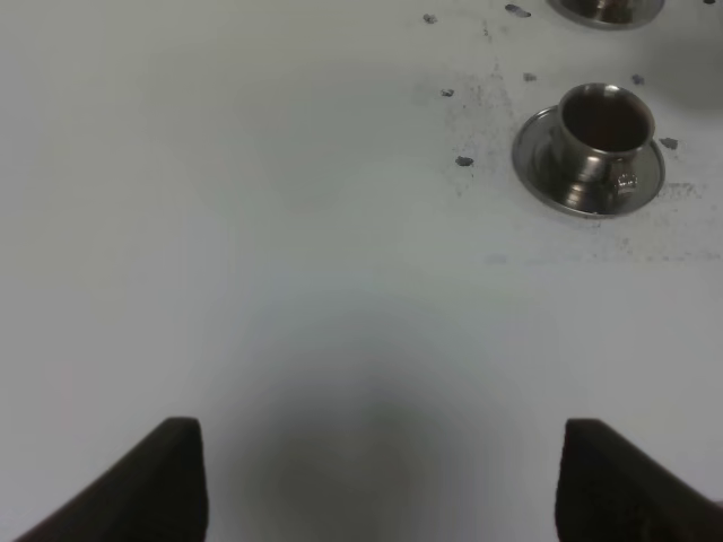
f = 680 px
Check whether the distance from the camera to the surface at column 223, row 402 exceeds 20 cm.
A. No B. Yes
B
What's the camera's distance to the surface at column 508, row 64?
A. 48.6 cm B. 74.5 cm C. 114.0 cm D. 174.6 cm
A
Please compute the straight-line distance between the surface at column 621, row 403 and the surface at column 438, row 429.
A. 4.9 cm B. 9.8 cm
B
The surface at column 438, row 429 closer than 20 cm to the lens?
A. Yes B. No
B
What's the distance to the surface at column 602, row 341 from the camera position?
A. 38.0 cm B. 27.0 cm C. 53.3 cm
A
